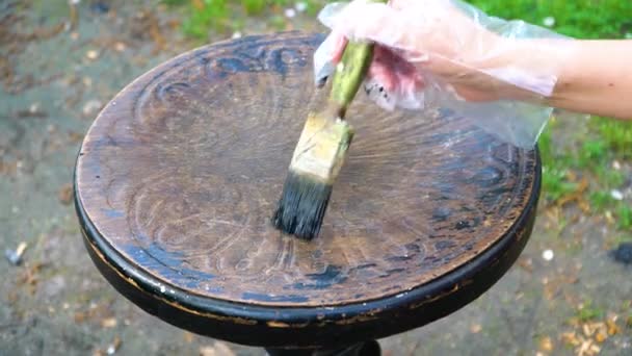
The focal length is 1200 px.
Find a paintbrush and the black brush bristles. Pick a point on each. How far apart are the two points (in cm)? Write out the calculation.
Paintbrush: pixel (322, 150), depth ≈ 87.9 cm
Black brush bristles: pixel (301, 205), depth ≈ 87.8 cm
Offset in the image plane ≈ 4.3 cm
Depth offset = 87.9 − 87.8 = 0.1 cm
Distance = √(offset in the image plane² + depth offset²) = √(4.3² + 0.1²) = 4.3 cm
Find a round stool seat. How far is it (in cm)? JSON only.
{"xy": [231, 182], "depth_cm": 94.7}
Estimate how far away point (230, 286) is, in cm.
83.9
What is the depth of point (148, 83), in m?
1.05
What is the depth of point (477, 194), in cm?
93.1
